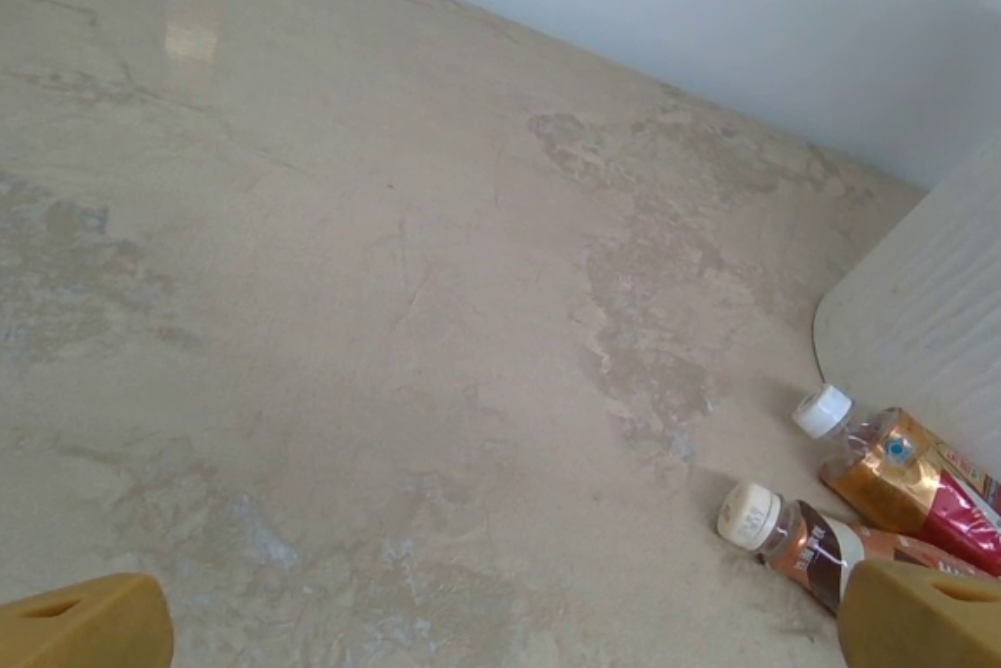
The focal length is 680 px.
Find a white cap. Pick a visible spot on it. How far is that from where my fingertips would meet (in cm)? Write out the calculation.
Where the fingertips would meet: pixel (498, 598), depth ≈ 9.4 cm
White cap: pixel (824, 408), depth ≈ 38.4 cm
Ahead = object depth − fingertip depth = 38.4 − 9.4 = 29.0 cm
Right of the fingertips ≈ 18.9 cm
Down from the fingertips ≈ -0.2 cm
Total distance = √(ahead² + right² + down²) = √(29.0² + 18.9² + (-0.2)²) = 34.6 cm
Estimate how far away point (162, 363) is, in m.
0.288
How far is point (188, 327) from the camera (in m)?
0.303
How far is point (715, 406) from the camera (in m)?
0.405
